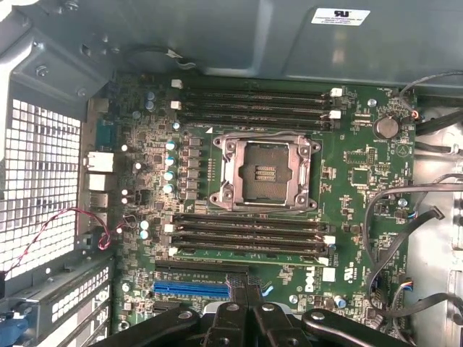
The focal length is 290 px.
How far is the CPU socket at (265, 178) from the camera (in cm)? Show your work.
True span ≈ 7.3 cm
Endpoints: (265, 134), (265, 210)
Span in the image = 210 − 134 = 76 px
Distance from the camera = focal length × true span / span in the image = 290 × 7.3 / 76 = 27.9 cm
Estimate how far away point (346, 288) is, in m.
0.276
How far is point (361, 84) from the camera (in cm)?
27.5
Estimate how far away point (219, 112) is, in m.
0.277
